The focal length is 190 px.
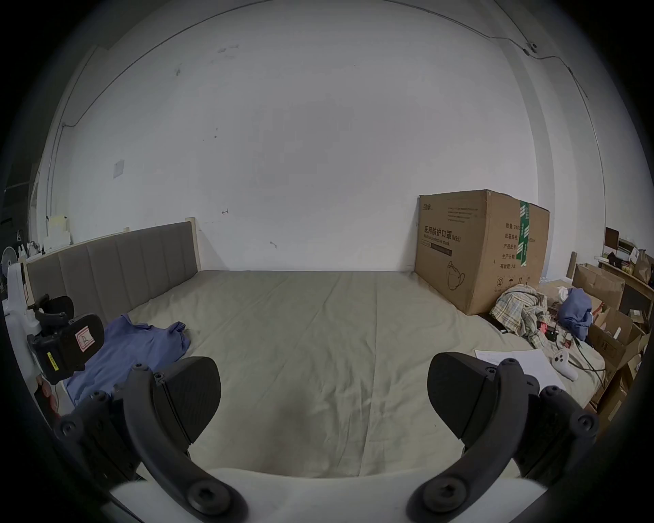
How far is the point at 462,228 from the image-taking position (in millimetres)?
700

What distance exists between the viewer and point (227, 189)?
111.4 cm

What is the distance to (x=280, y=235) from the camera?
118.9cm

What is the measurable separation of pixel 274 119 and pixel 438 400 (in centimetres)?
140.0

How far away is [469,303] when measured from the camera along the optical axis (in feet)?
2.093

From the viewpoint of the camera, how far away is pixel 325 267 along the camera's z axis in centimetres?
123.4

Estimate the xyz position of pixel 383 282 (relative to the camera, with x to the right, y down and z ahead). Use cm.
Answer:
(30.5, 10.9, 102.3)

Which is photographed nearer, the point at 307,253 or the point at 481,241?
the point at 481,241

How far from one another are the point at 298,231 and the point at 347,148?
1.955ft

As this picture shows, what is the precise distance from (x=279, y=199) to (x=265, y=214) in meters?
0.127

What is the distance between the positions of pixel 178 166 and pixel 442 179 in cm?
188.2

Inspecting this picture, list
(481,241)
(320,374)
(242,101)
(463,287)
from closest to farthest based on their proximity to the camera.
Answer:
(320,374) < (481,241) < (463,287) < (242,101)

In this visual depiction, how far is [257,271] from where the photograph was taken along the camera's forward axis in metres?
1.201

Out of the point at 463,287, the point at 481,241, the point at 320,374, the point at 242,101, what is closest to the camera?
the point at 320,374

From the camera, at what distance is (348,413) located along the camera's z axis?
0.304 m

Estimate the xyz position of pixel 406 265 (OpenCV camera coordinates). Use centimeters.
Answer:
(53.0, 2.0, 122.3)

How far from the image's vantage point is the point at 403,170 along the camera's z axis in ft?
3.490

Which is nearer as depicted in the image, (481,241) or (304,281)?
(481,241)

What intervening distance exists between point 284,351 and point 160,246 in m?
0.935

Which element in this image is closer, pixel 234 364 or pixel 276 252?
pixel 234 364

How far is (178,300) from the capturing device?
28.88 inches

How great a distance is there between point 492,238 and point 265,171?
1.234 m

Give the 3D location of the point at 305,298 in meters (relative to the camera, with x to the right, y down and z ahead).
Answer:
(-0.096, 0.158, 0.830)
